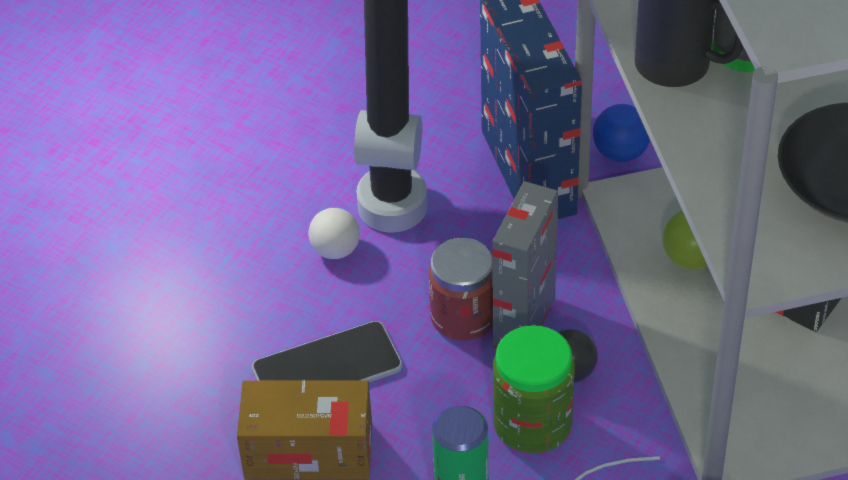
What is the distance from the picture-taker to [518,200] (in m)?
2.03

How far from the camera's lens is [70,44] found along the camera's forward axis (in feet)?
8.07

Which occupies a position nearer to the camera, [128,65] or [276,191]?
[276,191]

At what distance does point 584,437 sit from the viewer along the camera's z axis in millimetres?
2040

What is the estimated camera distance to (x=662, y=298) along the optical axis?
84.41 inches

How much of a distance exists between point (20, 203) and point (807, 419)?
918mm

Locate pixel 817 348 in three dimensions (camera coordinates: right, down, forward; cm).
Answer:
(41.3, 11.4, 209.2)

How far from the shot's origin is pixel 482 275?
2.06 m

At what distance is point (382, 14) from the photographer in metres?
2.05

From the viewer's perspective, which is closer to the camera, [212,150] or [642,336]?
[642,336]

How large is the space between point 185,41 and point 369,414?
65.5 cm

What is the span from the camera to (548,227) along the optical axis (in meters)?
2.04

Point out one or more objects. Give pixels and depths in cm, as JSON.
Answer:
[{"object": "ball", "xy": [334, 233], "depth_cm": 217.1}]

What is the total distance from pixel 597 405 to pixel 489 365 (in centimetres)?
12.4

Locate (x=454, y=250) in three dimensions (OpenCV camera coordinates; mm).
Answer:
(32, 11, 2088)

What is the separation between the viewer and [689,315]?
2127 millimetres

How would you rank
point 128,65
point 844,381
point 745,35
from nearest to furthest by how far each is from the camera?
point 745,35 < point 844,381 < point 128,65

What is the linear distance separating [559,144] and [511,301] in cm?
20.2
